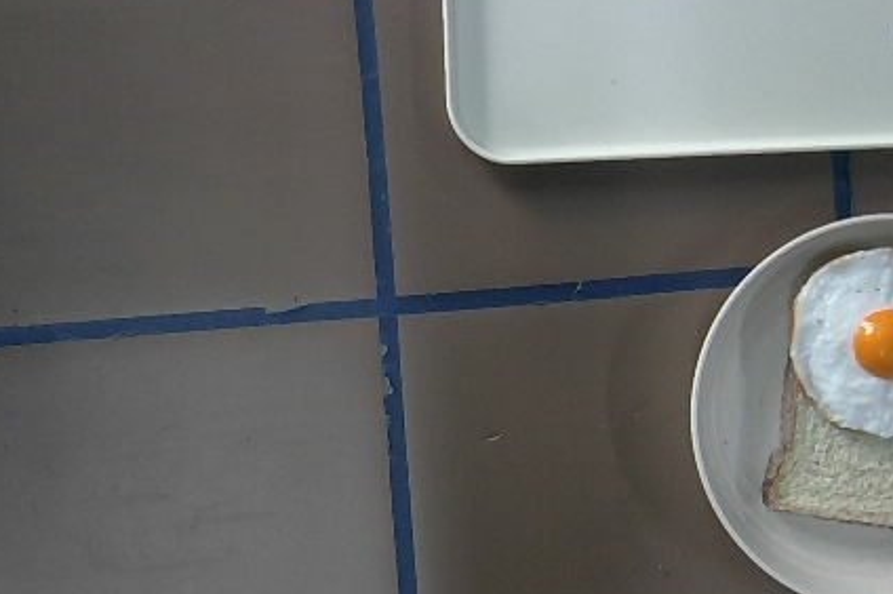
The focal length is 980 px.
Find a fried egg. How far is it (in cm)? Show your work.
Location: (885, 321)
Endpoints: (883, 249), (883, 437)
Size in pixels = 437 - 249 = 188 px
Real size ~ 9.3 cm
Distance from the camera = focal length * real size / size in pixels = 980 * 9.3 / 188 = 48.5 cm
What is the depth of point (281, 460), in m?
0.519
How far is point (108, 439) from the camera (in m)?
0.522
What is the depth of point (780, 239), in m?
0.508
